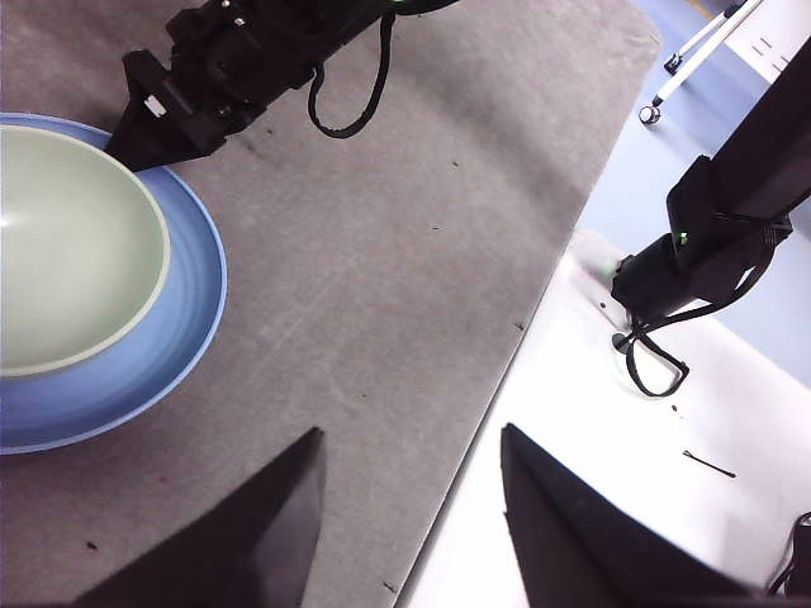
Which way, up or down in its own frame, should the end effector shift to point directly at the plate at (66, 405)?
down
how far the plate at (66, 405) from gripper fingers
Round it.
24cm
